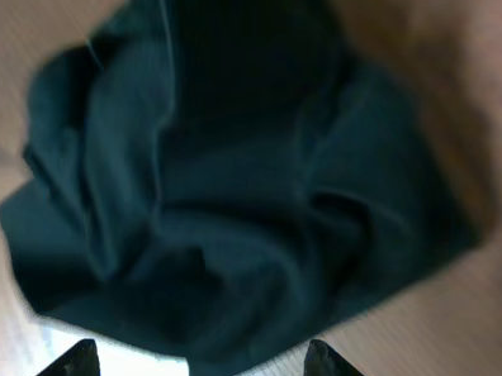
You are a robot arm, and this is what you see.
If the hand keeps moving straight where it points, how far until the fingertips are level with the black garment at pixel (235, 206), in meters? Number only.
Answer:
0.091
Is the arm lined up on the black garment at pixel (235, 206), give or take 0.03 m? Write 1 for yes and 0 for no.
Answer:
1
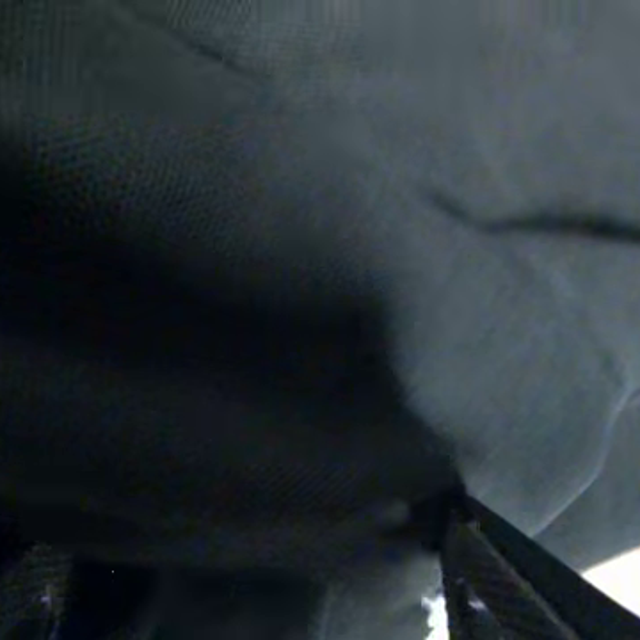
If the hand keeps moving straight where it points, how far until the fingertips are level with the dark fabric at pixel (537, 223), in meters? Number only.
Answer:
0.082
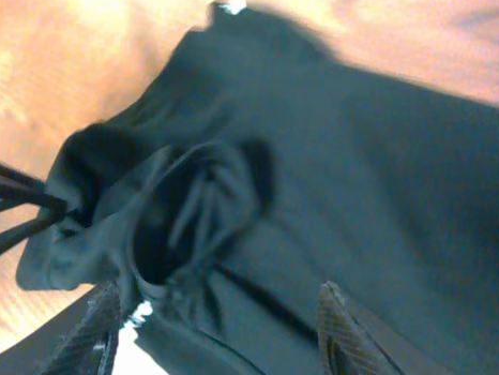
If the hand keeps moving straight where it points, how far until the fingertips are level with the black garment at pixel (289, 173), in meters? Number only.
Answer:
0.196
